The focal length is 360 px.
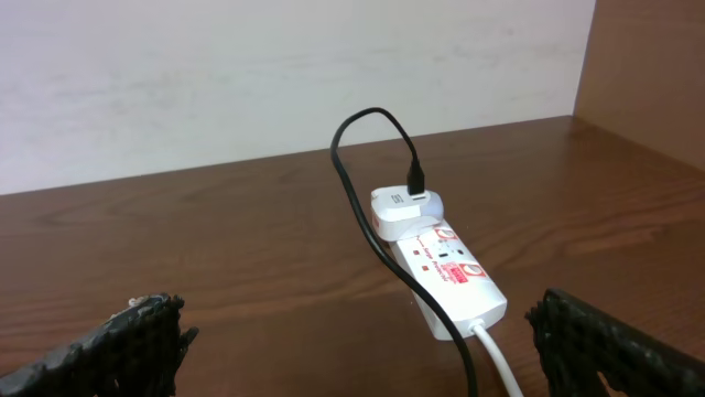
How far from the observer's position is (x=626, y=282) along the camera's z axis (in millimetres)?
308

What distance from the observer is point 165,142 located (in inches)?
22.33

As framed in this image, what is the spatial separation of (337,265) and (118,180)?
0.44 metres

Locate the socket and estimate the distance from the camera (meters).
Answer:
(447, 265), 0.316 meters

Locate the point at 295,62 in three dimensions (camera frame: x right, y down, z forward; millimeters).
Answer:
(-82, -205, 545)

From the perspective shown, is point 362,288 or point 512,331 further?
point 362,288

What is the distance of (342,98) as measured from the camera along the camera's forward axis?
0.59 m

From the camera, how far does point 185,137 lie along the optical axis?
0.57 meters

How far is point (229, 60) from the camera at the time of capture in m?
0.53

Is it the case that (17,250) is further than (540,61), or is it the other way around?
(540,61)

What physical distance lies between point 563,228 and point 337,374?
0.923 ft

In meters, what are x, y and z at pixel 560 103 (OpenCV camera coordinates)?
(0.396, -0.175, 0.665)

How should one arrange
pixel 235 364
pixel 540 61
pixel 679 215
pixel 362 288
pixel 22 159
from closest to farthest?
1. pixel 235 364
2. pixel 362 288
3. pixel 679 215
4. pixel 22 159
5. pixel 540 61

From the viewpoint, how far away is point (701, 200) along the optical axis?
397 millimetres

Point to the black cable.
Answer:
[355,200]

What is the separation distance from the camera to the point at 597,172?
1.519 ft

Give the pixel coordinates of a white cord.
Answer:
(492,353)

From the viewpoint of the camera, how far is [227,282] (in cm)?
35.3

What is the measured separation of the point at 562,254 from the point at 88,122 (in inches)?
25.52

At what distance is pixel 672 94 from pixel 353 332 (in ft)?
1.78
